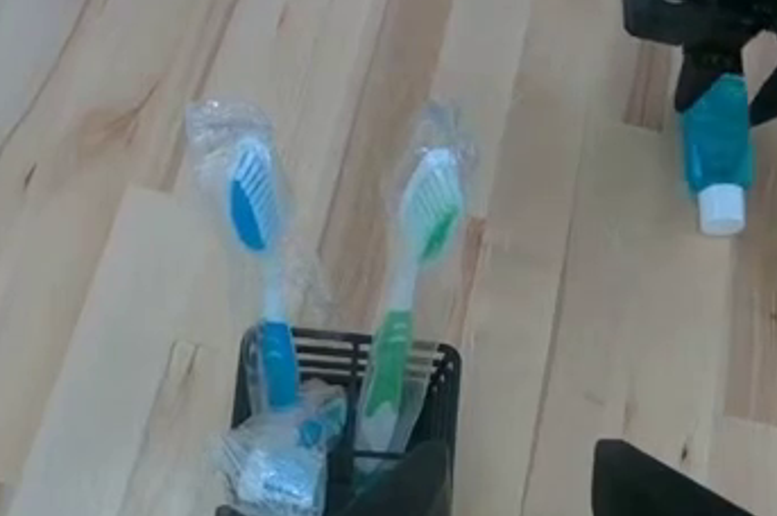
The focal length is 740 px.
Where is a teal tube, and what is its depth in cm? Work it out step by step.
Location: (716, 118)
Edge pixels: (684, 159), (754, 152)
Span in the image = √((754 - 684)² + (159 - 152)²) = 70 px
Actual span ≈ 3.4 cm
Depth = focal length × actual span / span in the image = 740 × 3.4 / 70 = 35.9 cm
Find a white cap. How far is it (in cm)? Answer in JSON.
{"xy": [721, 198], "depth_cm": 36.4}
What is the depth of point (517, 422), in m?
0.357
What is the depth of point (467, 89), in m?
0.401
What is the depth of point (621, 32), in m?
0.428
